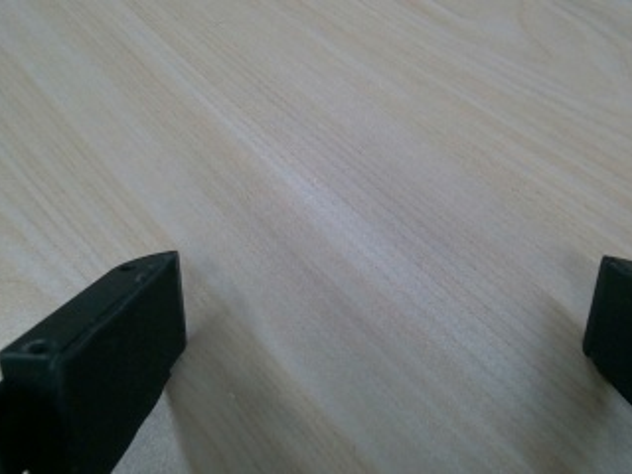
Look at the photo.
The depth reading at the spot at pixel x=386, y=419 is 0.089 m.
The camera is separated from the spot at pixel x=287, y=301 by 0.103 m.
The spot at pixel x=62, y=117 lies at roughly 0.133 m from the camera.
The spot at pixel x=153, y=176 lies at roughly 0.121 m from the camera.
